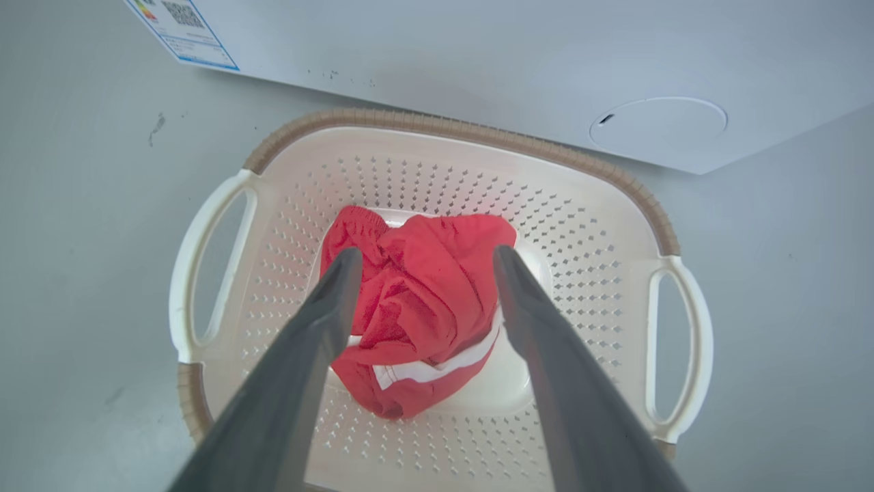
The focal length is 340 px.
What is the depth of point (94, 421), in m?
0.31
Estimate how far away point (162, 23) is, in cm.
29.9
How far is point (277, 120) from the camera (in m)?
0.38
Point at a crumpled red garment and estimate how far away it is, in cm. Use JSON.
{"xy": [417, 300], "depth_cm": 27.0}
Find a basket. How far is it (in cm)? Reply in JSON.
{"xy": [477, 146], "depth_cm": 23.7}
